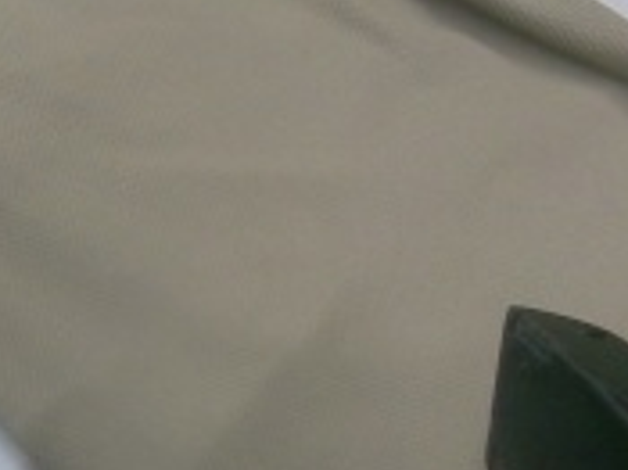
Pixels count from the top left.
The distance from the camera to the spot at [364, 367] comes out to 5 in.
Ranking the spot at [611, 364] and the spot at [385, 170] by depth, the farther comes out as the spot at [385, 170].
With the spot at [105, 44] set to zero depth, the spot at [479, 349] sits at -1 in.
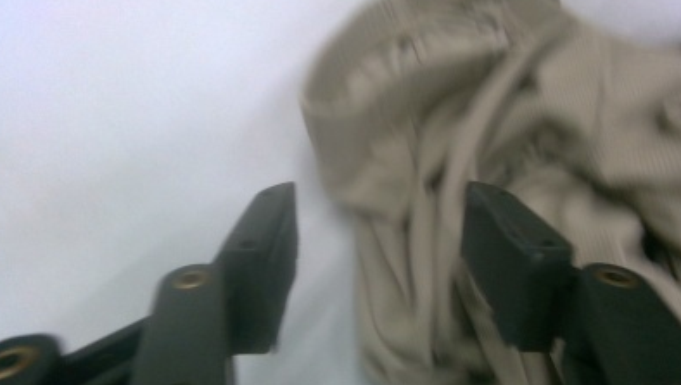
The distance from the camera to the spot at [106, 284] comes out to 5 in.
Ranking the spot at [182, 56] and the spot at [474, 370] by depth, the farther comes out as the spot at [182, 56].
